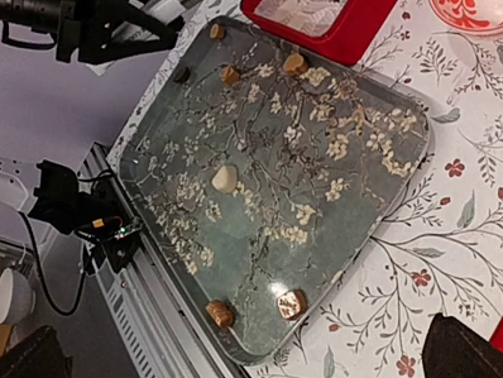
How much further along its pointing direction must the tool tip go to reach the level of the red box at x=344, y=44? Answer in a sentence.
In the pointing direction, the distance still to close between the jaws and the red box at x=344, y=44 is 371 millimeters.
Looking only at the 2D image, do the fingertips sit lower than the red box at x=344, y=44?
Yep.
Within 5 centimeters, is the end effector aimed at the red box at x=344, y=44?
Nope
